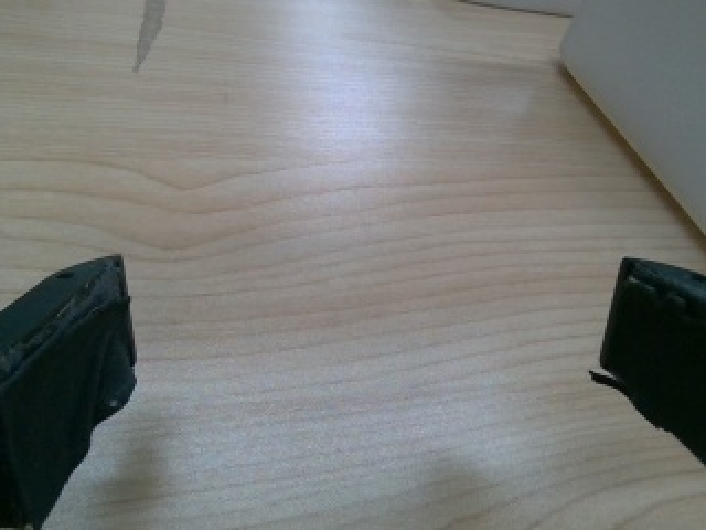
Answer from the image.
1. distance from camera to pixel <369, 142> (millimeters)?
About 179mm.
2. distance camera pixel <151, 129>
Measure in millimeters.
The depth is 159mm.
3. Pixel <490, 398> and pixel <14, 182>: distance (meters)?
Roughly 0.146m.
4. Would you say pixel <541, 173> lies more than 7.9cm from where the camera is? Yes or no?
Yes.
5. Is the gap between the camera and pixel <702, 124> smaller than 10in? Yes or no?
Yes.
